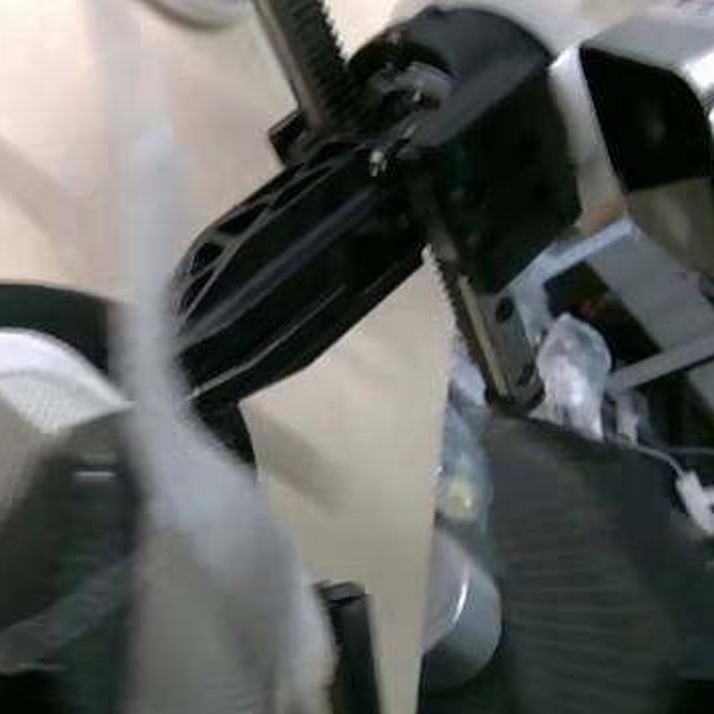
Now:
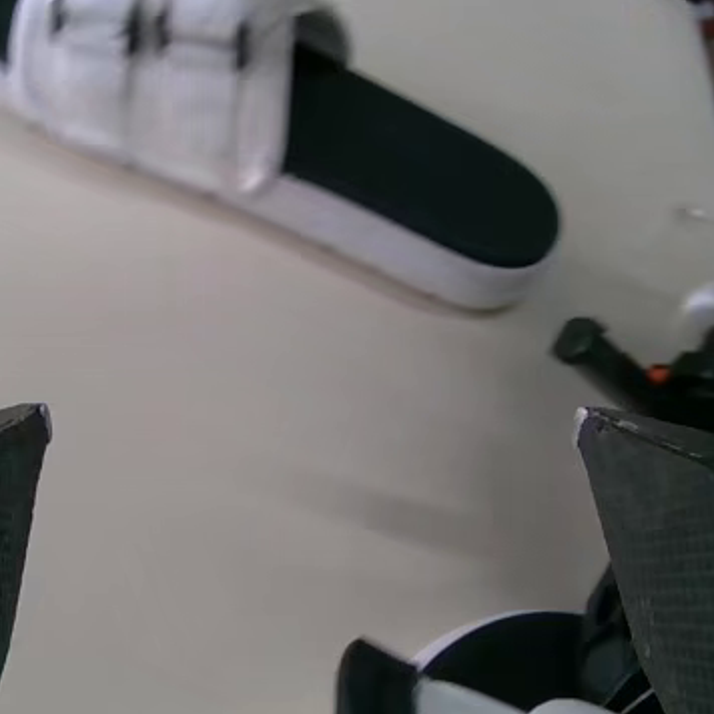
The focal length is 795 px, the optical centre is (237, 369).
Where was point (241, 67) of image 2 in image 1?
out of view
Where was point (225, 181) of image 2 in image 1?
out of view
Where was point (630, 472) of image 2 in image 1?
on the gripper
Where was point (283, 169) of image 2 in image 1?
out of view
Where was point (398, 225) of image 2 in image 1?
out of view
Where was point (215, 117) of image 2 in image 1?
out of view
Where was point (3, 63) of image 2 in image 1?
out of view
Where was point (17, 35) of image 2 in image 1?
out of view
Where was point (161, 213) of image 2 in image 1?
out of view
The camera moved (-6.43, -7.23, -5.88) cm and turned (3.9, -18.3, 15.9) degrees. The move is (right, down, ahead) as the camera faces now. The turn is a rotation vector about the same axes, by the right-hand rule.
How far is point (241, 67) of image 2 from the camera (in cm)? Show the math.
Same point in image 1: out of view, so can't triangulate
Estimated depth ≈ 26.2 cm
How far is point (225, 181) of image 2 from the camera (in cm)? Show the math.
Same point in image 1: out of view, so can't triangulate
Estimated depth ≈ 29.3 cm
